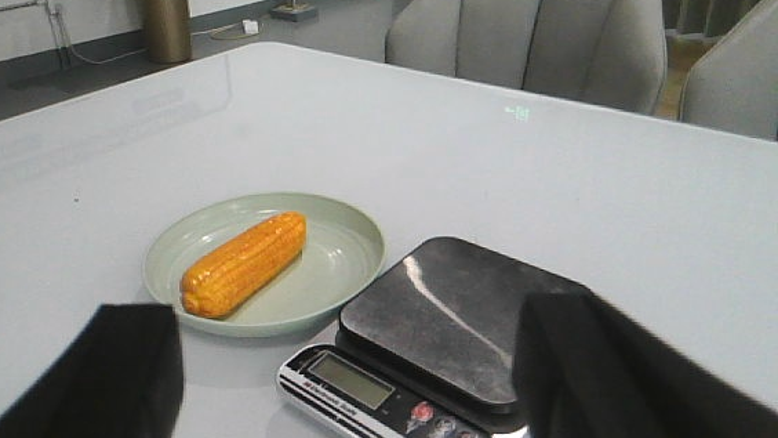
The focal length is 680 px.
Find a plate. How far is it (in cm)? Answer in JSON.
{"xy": [341, 260], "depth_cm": 57.4}
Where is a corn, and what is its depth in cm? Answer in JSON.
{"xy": [231, 274], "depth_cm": 50.6}
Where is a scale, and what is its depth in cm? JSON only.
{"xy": [409, 377], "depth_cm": 42.3}
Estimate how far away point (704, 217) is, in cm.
63.6
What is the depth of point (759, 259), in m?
0.572
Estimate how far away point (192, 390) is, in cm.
45.7
